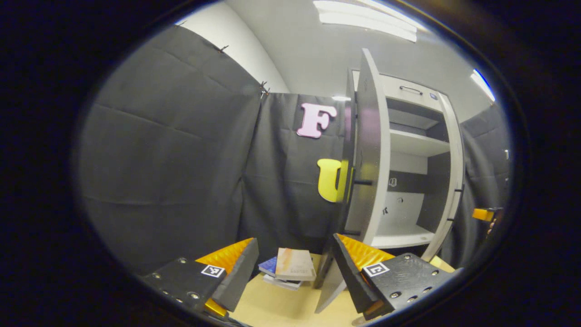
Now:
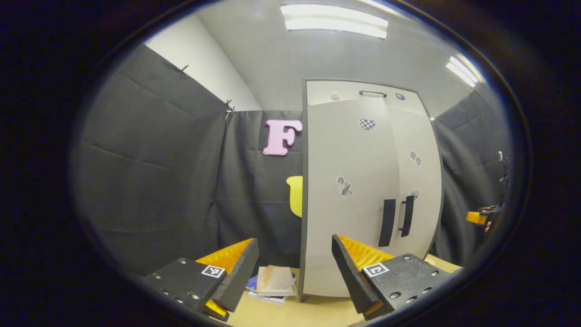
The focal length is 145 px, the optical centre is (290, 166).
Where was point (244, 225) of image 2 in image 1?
[270, 203]
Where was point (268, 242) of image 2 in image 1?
[290, 223]
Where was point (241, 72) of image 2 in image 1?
[273, 57]
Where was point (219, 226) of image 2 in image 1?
[244, 202]
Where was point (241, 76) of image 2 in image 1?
[273, 60]
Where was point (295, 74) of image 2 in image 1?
[328, 64]
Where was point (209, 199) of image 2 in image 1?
[238, 174]
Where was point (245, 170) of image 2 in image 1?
[278, 148]
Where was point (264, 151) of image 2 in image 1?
[298, 132]
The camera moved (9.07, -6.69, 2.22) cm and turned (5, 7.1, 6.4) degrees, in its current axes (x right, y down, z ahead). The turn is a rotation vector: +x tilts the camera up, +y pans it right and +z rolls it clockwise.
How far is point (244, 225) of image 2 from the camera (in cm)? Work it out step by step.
Same point in image 1: (270, 203)
Lens distortion: too large to triangulate
Estimated depth ~ 83.8 cm
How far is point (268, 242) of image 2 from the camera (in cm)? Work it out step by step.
Same point in image 1: (290, 223)
Lens distortion: too large to triangulate
Estimated depth ~ 81.9 cm
